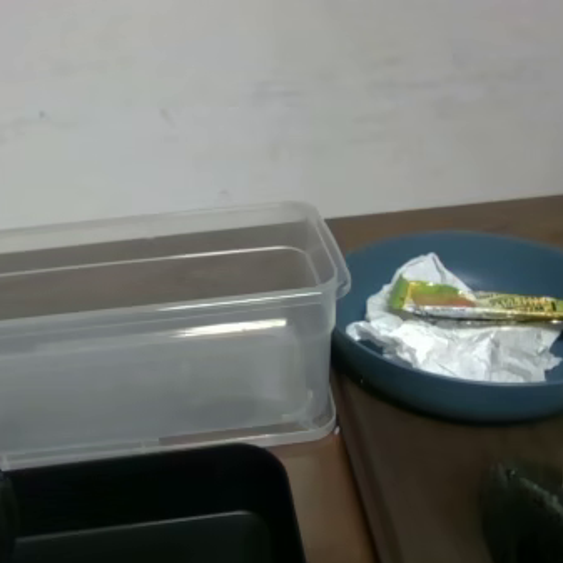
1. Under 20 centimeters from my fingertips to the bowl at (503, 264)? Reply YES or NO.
NO
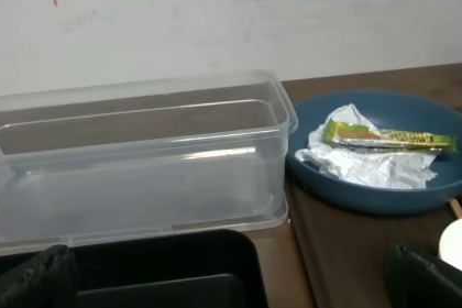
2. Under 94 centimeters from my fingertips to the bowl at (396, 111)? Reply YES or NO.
YES
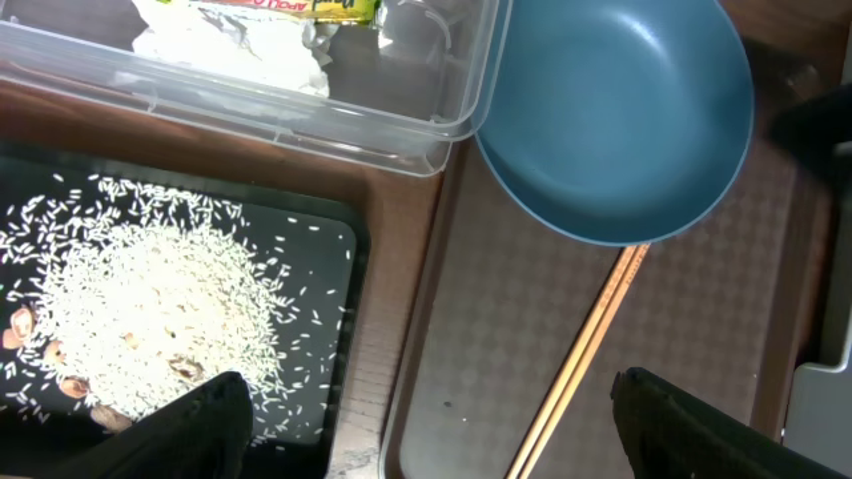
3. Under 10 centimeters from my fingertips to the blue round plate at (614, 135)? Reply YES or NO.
NO
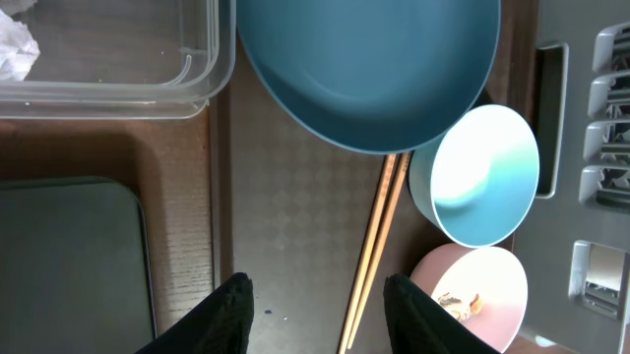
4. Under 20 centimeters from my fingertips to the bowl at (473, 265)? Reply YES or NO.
NO
